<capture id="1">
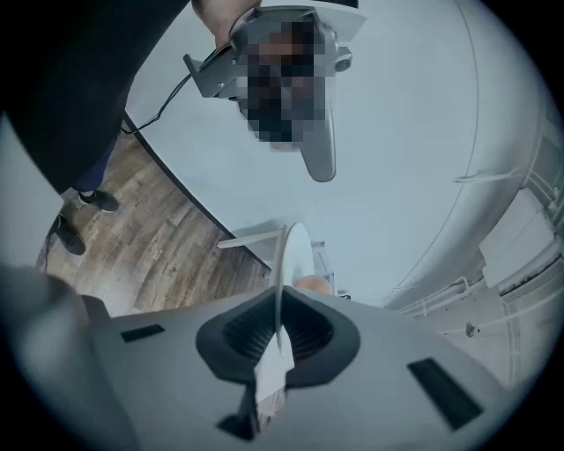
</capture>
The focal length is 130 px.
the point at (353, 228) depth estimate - 99.0 cm
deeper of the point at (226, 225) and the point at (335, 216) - the point at (226, 225)
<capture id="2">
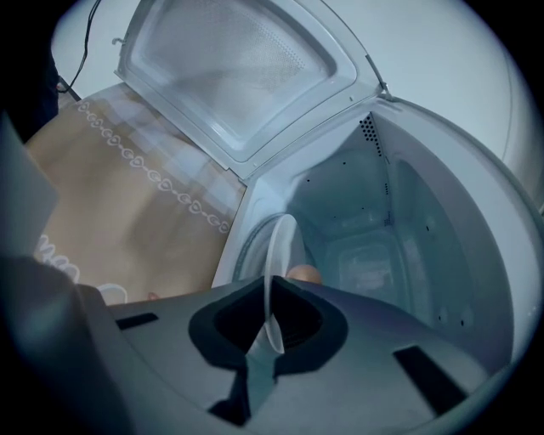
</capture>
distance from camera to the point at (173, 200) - 13.2 cm
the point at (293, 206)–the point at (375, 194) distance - 14.7 cm
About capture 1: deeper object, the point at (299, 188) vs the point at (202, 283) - the point at (202, 283)
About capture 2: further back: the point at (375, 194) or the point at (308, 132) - the point at (375, 194)
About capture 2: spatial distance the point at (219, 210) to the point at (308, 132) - 15.6 cm
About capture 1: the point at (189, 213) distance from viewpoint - 96.3 cm
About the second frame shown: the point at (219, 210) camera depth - 17.8 cm
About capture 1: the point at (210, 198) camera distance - 95.9 cm
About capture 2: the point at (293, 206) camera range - 23.5 cm
